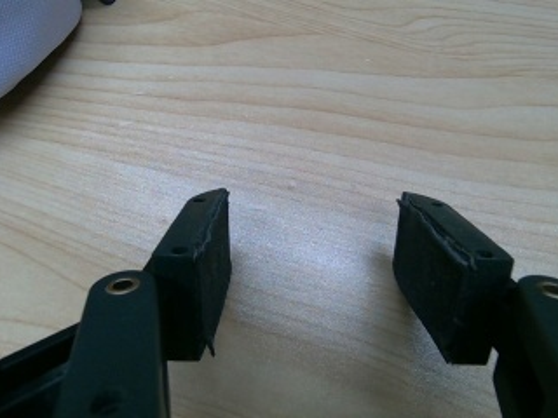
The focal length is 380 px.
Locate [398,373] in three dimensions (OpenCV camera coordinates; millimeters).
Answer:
(30, 41, 95)

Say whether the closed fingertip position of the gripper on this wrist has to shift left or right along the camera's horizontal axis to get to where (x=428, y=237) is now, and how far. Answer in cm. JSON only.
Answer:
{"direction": "right", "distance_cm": 2.2}

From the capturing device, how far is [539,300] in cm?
6.2

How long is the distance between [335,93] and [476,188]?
0.06m

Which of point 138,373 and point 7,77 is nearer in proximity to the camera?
point 138,373

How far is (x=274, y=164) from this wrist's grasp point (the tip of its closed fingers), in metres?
0.03

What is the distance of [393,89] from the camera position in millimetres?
144

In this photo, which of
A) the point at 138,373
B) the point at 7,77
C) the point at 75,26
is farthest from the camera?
the point at 75,26

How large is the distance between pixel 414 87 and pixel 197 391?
0.13 meters

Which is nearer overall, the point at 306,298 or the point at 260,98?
the point at 306,298

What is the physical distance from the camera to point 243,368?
9.6 centimetres

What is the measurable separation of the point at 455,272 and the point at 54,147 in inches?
5.11

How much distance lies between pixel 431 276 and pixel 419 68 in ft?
0.34

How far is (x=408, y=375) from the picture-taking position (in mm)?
95

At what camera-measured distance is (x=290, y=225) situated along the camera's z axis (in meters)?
0.12

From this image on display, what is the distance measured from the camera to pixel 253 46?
0.16 meters

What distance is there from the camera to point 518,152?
12.9cm

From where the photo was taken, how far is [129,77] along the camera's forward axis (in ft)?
0.48

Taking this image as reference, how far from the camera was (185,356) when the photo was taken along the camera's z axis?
0.234 feet

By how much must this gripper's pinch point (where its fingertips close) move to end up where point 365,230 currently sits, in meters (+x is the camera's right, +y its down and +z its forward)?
(0.016, 0.000, 0.002)

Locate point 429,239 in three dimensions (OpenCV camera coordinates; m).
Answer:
(0.031, 0.006, 0.078)

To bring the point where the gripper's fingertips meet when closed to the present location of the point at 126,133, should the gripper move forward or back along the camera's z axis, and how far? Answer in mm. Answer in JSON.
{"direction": "forward", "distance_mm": 21}

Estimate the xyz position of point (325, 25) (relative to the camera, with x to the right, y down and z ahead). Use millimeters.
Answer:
(20, -80, 163)

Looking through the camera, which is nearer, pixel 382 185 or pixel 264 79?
pixel 382 185

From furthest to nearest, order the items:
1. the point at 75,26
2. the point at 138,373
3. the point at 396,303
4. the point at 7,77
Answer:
the point at 75,26 → the point at 7,77 → the point at 396,303 → the point at 138,373

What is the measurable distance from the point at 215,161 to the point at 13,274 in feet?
0.22
